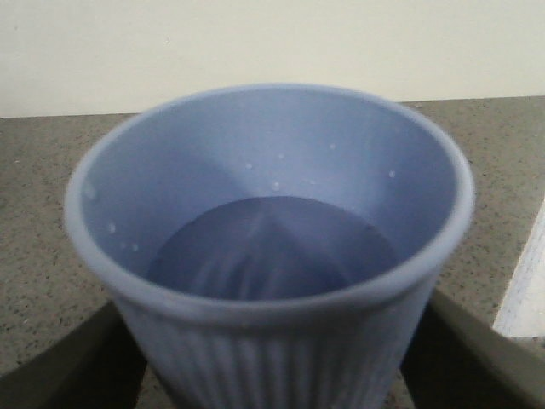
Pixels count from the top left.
what is distance of the light-blue ribbed cup near (272, 341) to the camera
A rough figure will do. 6 centimetres
Is it the case that pixel (61, 139) lies farther from the camera than pixel (280, 205)? Answer yes or no. yes
Depth reading at pixel (91, 334)? A rough figure will do. 9 centimetres
From where this photo was taken, how far away is pixel (89, 167)? A rough figure will do. 9 centimetres
